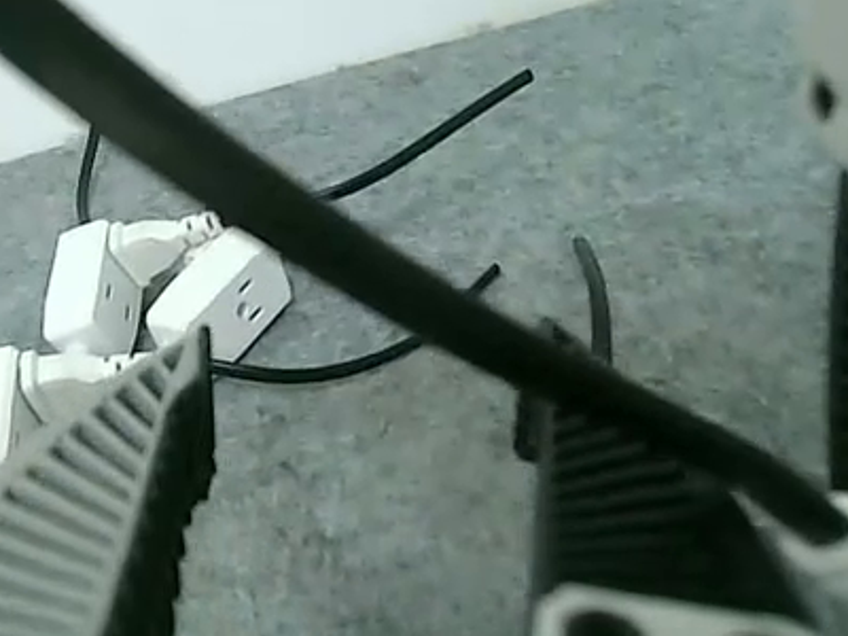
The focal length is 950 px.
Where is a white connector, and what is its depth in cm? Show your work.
Location: (234, 291)
Opposite edges: (182, 271), (260, 333)
Size in the image = √((260 − 182)² + (333 − 271)²) = 100 px
Real size ≈ 3.3 cm
Depth = focal length × real size / size in the image = 950 × 3.3 / 100 = 31.4 cm
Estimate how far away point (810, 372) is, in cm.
27.4
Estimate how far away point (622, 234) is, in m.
0.339
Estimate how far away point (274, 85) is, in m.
0.483
